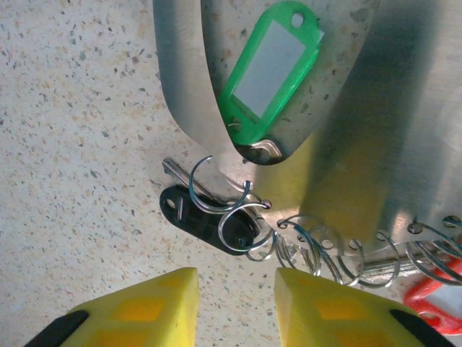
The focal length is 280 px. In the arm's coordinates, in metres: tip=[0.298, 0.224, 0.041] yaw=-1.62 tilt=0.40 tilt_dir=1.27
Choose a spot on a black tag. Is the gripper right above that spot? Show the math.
Black tag: pixel (202, 220)
Going straight down, the gripper lands at: (263, 235)
Offset right in the image ≈ -0.028 m
Offset up in the image ≈ 0.003 m
Image right, in the arm's axes = (cos(yaw), sin(yaw)) = (cos(-1.62), sin(-1.62)) = (-0.049, -0.999)
Image up, in the arm's axes = (-sin(yaw), cos(yaw)) = (0.999, -0.049)
Move = offset right × image right + offset up × image up = -0.028 × (-0.049, -0.999) + 0.003 × (0.999, -0.049) = (0.004, 0.028) m
Goal = tip + move = (0.298, 0.224) + (0.004, 0.028) = (0.302, 0.252) m
Length of the move = √(0.004² + 0.028²) = 0.028 m
Lined up (within 0.02 m)? 0.028 ≥ 0.02, so no
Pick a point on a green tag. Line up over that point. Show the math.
Green tag: pixel (268, 69)
Going straight down, the gripper lands at: (263, 235)
Offset right in the image ≈ 0.002 m
Offset up in the image ≈ 0.066 m
Image right, in the arm's axes = (cos(yaw), sin(yaw)) = (cos(-1.62), sin(-1.62)) = (-0.049, -0.999)
Image up, in the arm's axes = (-sin(yaw), cos(yaw)) = (0.999, -0.049)
Move = offset right × image right + offset up × image up = 0.002 × (-0.049, -0.999) + 0.066 × (0.999, -0.049) = (0.066, -0.005) m
Goal = tip + move = (0.298, 0.224) + (0.066, -0.005) = (0.364, 0.219) m
Length of the move = √(0.066² + (-0.005)²) = 0.066 m
Lined up to begin with (within 0.02 m)? 0.066 ≥ 0.02, so no
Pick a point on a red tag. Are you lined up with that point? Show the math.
Red tag: pixel (433, 295)
Going straight down, the gripper lands at: (263, 235)
Offset right in the image ≈ 0.064 m
Offset up in the image ≈ -0.011 m
Image right, in the arm's axes = (cos(yaw), sin(yaw)) = (cos(-1.62), sin(-1.62)) = (-0.049, -0.999)
Image up, in the arm's axes = (-sin(yaw), cos(yaw)) = (0.999, -0.049)
Move = offset right × image right + offset up × image up = 0.064 × (-0.049, -0.999) + (-0.011) × (0.999, -0.049) = (-0.014, -0.063) m
Goal = tip + move = (0.298, 0.224) + (-0.014, -0.063) = (0.284, 0.161) m
Length of the move = √((-0.014)² + (-0.063)²) = 0.065 m
Lined up (within 0.02 m)? 0.065 ≥ 0.02, so no
